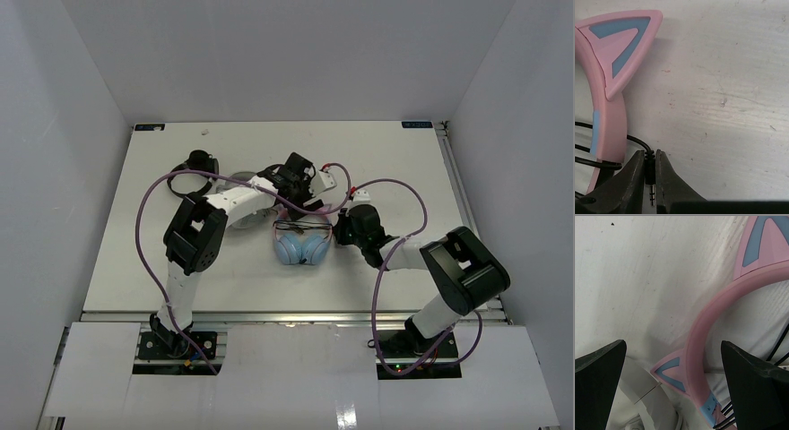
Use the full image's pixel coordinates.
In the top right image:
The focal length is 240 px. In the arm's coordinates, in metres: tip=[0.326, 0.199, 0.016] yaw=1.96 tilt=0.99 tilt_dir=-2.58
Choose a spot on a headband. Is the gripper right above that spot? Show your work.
Headband: pixel (597, 60)
Where the gripper would land: (651, 157)
Offset right in the picture ≈ -0.021 m
Offset up in the picture ≈ 0.052 m
Picture right, in the arm's axes = (cos(yaw), sin(yaw)) = (cos(1.96), sin(1.96)) = (-0.379, 0.925)
Picture up, in the arm's axes = (-sin(yaw), cos(yaw)) = (-0.925, -0.379)
Move = offset right · picture right + offset up · picture up = -0.021 · (-0.379, 0.925) + 0.052 · (-0.925, -0.379) = (-0.040, -0.039) m
Target = tip + move = (0.326, 0.199) + (-0.040, -0.039) = (0.286, 0.160) m
Distance to move = √((-0.040)² + (-0.039)²) = 0.056 m
Lined up (within 0.02 m)? 0.056 ≥ 0.02, so no
